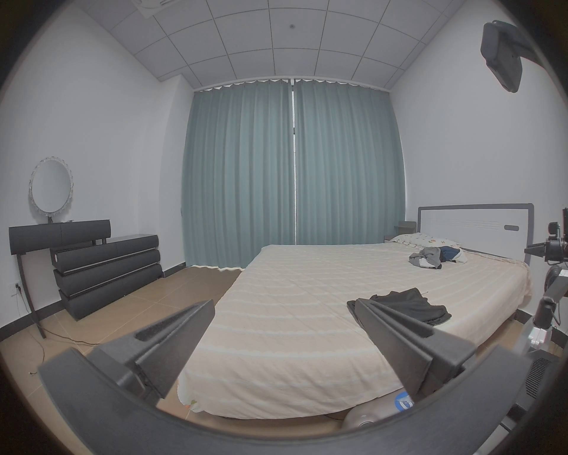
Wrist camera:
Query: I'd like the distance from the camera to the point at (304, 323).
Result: 1.3 ft
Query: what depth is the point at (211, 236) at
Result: 6.7 ft
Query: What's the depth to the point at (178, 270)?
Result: 6.2 ft
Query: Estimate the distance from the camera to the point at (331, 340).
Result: 1.1 ft
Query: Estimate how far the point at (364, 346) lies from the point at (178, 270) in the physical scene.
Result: 7.7 ft
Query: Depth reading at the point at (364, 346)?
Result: 1.0 ft
